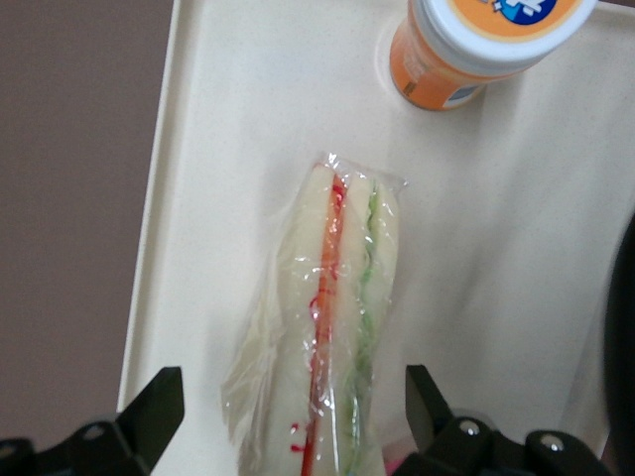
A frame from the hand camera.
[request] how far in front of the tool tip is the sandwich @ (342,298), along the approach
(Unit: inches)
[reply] 0.3 inches
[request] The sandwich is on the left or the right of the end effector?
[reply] Right
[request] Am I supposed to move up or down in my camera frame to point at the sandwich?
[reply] Up
